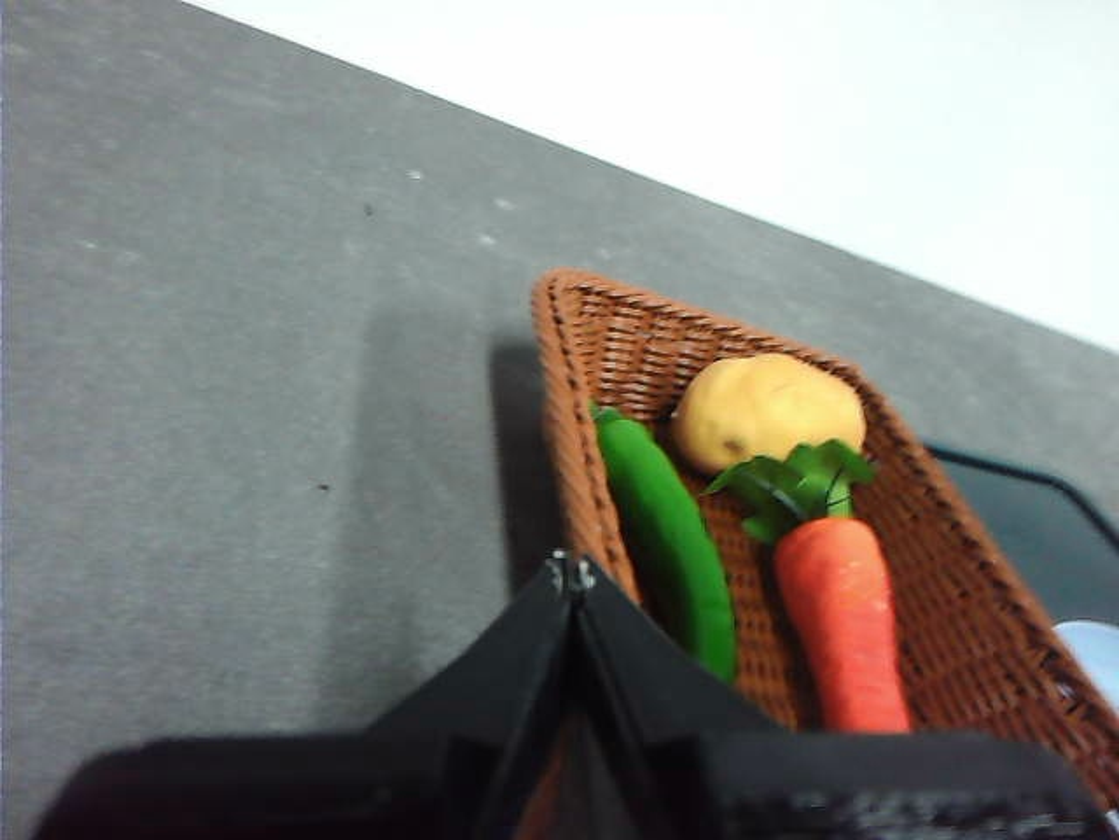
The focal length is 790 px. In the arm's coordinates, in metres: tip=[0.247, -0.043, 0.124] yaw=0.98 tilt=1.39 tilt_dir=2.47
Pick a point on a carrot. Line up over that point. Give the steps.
Carrot: at (838, 606)
Where the gripper would land: below the picture
Error right in the picture ≈ 0.133 m
Error up in the picture ≈ 0.110 m
Picture right, in the arm's axes = (cos(yaw), sin(yaw)) = (cos(0.98), sin(0.98)) = (0.557, 0.830)
Picture up, in the arm's axes = (-sin(yaw), cos(yaw)) = (-0.830, 0.557)
Move = error right * picture right + error up * picture up = 0.133 * (0.557, 0.830) + 0.110 * (-0.830, 0.557) = (-0.017, 0.172) m
Target = tip + move = (0.247, -0.043) + (-0.017, 0.172) = (0.230, 0.129) m
Distance to move = sqrt((-0.017)^2 + 0.172^2) = 0.173 m
Lined up before the move (within 0.02 m)? 0.173 >= 0.02, so no
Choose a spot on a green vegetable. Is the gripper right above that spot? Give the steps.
Green vegetable: at (665, 532)
Where the gripper would land: below the picture
Error right in the picture ≈ 0.069 m
Error up in the picture ≈ 0.126 m
Picture right, in the arm's axes = (cos(yaw), sin(yaw)) = (cos(0.98), sin(0.98)) = (0.557, 0.830)
Picture up, in the arm's axes = (-sin(yaw), cos(yaw)) = (-0.830, 0.557)
Move = error right * picture right + error up * picture up = 0.069 * (0.557, 0.830) + 0.126 * (-0.830, 0.557) = (-0.066, 0.127) m
Target = tip + move = (0.247, -0.043) + (-0.066, 0.127) = (0.181, 0.084) m
Distance to move = sqrt((-0.066)^2 + 0.127^2) = 0.143 m
Lined up (within 0.02 m)? 0.143 >= 0.02, so no
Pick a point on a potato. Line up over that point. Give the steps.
Potato: at (770, 410)
Where the gripper would land: below the picture
Error right in the picture ≈ 0.114 m
Error up in the picture ≈ 0.198 m
Picture right, in the arm's axes = (cos(yaw), sin(yaw)) = (cos(0.98), sin(0.98)) = (0.557, 0.830)
Picture up, in the arm's axes = (-sin(yaw), cos(yaw)) = (-0.830, 0.557)
Move = error right * picture right + error up * picture up = 0.114 * (0.557, 0.830) + 0.198 * (-0.830, 0.557) = (-0.101, 0.205) m
Target = tip + move = (0.247, -0.043) + (-0.101, 0.205) = (0.146, 0.162) m
Distance to move = sqrt((-0.101)^2 + 0.205^2) = 0.229 m
Lined up before the move (within 0.02 m)? 0.229 >= 0.02, so no
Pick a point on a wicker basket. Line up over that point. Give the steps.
Wicker basket: at (577, 410)
Where the gripper would land: below the picture
Error right in the picture ≈ 0.023 m
Error up in the picture ≈ 0.142 m
Picture right, in the arm's axes = (cos(yaw), sin(yaw)) = (cos(0.98), sin(0.98)) = (0.557, 0.830)
Picture up, in the arm's axes = (-sin(yaw), cos(yaw)) = (-0.830, 0.557)
Move = error right * picture right + error up * picture up = 0.023 * (0.557, 0.830) + 0.142 * (-0.830, 0.557) = (-0.105, 0.098) m
Target = tip + move = (0.247, -0.043) + (-0.105, 0.098) = (0.142, 0.055) m
Distance to move = sqrt((-0.105)^2 + 0.098^2) = 0.144 m
Lined up before the move (within 0.02 m)? 0.144 >= 0.02, so no
